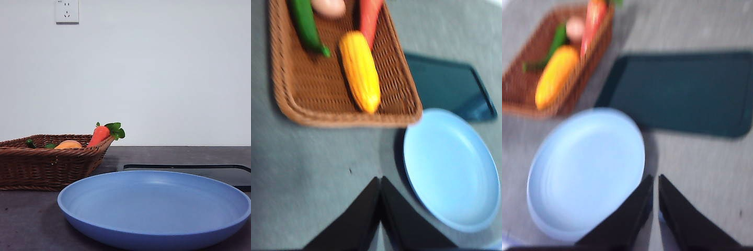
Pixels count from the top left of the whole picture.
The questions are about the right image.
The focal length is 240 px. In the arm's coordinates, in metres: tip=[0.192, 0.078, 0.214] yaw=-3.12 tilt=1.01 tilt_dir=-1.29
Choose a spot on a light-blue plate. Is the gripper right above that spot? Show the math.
Light-blue plate: at (585, 170)
Going straight down, the gripper lands at: (717, 238)
Error right in the picture ≈ -0.191 m
Error up in the picture ≈ 0.106 m
Picture right, in the arm's axes = (cos(yaw), sin(yaw)) = (cos(-3.12), sin(-3.12)) = (-1.000, -0.022)
Picture up, in the arm's axes = (-sin(yaw), cos(yaw)) = (0.022, -1.000)
Move = error right × picture right + error up × picture up = -0.191 × (-1.000, -0.022) + 0.106 × (0.022, -1.000) = (0.193, -0.102) m
New position = tip + move = (0.192, 0.078) + (0.193, -0.102) = (0.385, -0.024) m
Length of the move = √(0.193² + (-0.102)²) = 0.218 m
Lined up (within 0.02 m)? 0.218 ≥ 0.02, so no
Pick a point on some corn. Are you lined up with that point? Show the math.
Corn: at (555, 77)
Going straight down, the gripper lands at: (717, 238)
Error right in the picture ≈ -0.234 m
Error up in the picture ≈ 0.262 m
Picture right, in the arm's axes = (cos(yaw), sin(yaw)) = (cos(-3.12), sin(-3.12)) = (-1.000, -0.022)
Picture up, in the arm's axes = (-sin(yaw), cos(yaw)) = (0.022, -1.000)
Move = error right × picture right + error up × picture up = -0.234 × (-1.000, -0.022) + 0.262 × (0.022, -1.000) = (0.240, -0.257) m
New position = tip + move = (0.192, 0.078) + (0.240, -0.257) = (0.432, -0.179) m
Length of the move = √(0.240² + (-0.257)²) = 0.352 m
Lined up (within 0.02 m)? 0.352 ≥ 0.02, so no
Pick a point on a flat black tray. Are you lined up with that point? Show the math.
Flat black tray: at (687, 91)
Going straight down, the gripper lands at: (717, 238)
Error right in the picture ≈ -0.013 m
Error up in the picture ≈ 0.210 m
Picture right, in the arm's axes = (cos(yaw), sin(yaw)) = (cos(-3.12), sin(-3.12)) = (-1.000, -0.022)
Picture up, in the arm's axes = (-sin(yaw), cos(yaw)) = (0.022, -1.000)
Move = error right × picture right + error up × picture up = -0.013 × (-1.000, -0.022) + 0.210 × (0.022, -1.000) = (0.018, -0.210) m
New position = tip + move = (0.192, 0.078) + (0.018, -0.210) = (0.210, -0.132) m
Length of the move = √(0.018² + (-0.210)²) = 0.211 m
Lined up (within 0.02 m)? 0.211 ≥ 0.02, so no
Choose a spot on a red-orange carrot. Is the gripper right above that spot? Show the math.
Red-orange carrot: at (594, 21)
Going straight down, the gripper lands at: (717, 238)
Error right in the picture ≈ -0.164 m
Error up in the picture ≈ 0.375 m
Picture right, in the arm's axes = (cos(yaw), sin(yaw)) = (cos(-3.12), sin(-3.12)) = (-1.000, -0.022)
Picture up, in the arm's axes = (-sin(yaw), cos(yaw)) = (0.022, -1.000)
Move = error right × picture right + error up × picture up = -0.164 × (-1.000, -0.022) + 0.375 × (0.022, -1.000) = (0.172, -0.371) m
New position = tip + move = (0.192, 0.078) + (0.172, -0.371) = (0.364, -0.293) m
Length of the move = √(0.172² + (-0.371)²) = 0.409 m
Lined up (within 0.02 m)? 0.409 ≥ 0.02, so no
